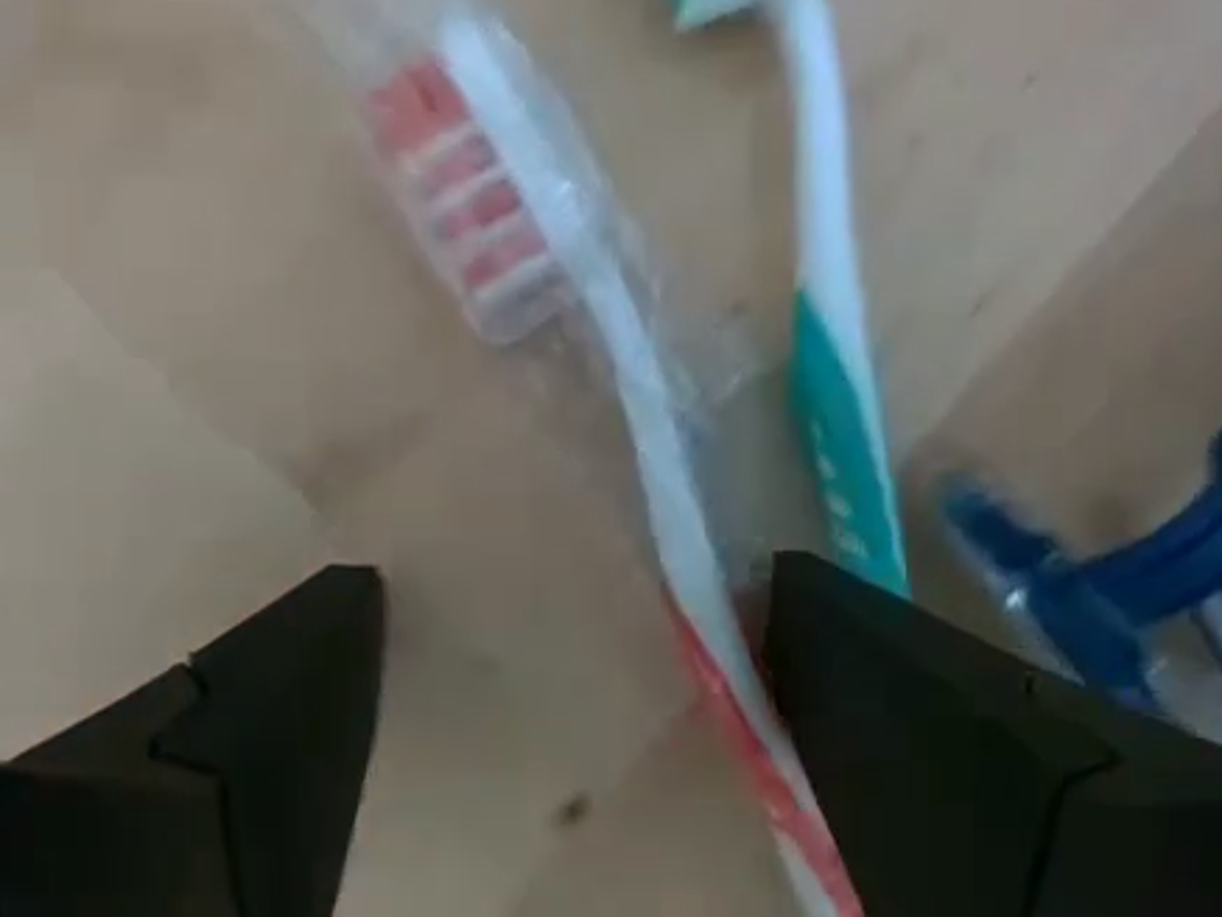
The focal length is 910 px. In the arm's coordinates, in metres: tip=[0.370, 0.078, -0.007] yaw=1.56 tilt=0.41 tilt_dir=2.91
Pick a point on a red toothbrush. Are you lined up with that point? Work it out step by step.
Red toothbrush: at (638, 384)
Spot straight below the gripper: (572, 581)
Offset right in the picture ≈ 0.007 m
Offset up in the picture ≈ 0.023 m
Picture right, in the arm's axes = (cos(yaw), sin(yaw)) = (cos(1.56), sin(1.56)) = (0.011, 1.000)
Picture up, in the arm's axes = (-sin(yaw), cos(yaw)) = (-1.000, 0.011)
Move = offset right × picture right + offset up × picture up = 0.007 × (0.011, 1.000) + 0.023 × (-1.000, 0.011) = (-0.023, 0.007) m
Target = tip + move = (0.370, 0.078) + (-0.023, 0.007) = (0.347, 0.085) m
Length of the move = √((-0.023)² + 0.007²) = 0.024 m
Lined up (within 0.02 m)? 0.024 ≥ 0.02, so no
